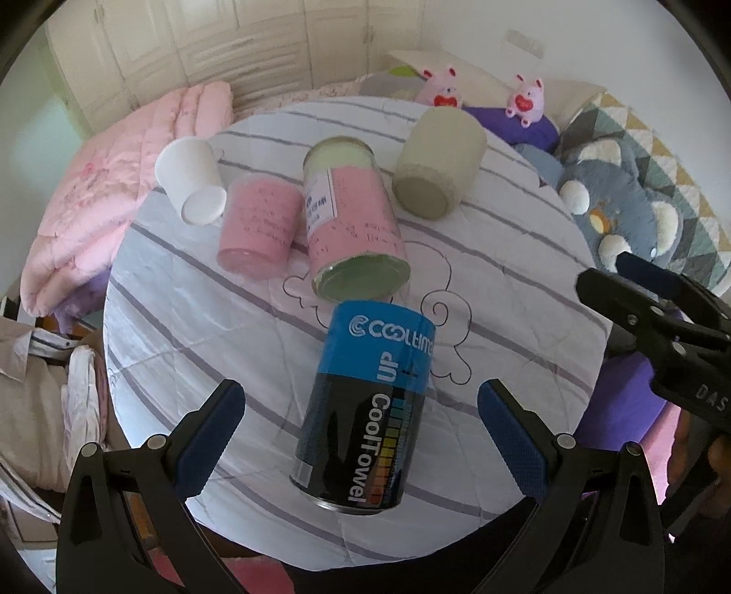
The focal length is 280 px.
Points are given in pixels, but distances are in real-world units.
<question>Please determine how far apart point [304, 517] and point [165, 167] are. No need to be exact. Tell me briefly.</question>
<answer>Somewhere around 33 cm.</answer>
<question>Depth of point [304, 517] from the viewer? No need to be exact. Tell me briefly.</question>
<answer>Looks like 14 cm.</answer>
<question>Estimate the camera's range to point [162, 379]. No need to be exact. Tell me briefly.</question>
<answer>Estimated at 18 cm.</answer>
